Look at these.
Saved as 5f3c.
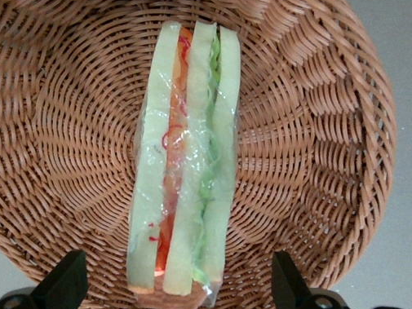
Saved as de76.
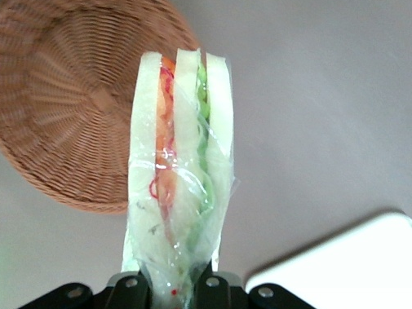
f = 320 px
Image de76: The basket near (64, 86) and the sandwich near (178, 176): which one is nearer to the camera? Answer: The sandwich.
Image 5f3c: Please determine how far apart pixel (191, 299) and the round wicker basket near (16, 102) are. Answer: 19.4cm.
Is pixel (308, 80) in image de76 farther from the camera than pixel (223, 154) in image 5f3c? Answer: Yes.
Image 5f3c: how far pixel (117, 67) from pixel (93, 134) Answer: 5.6cm.
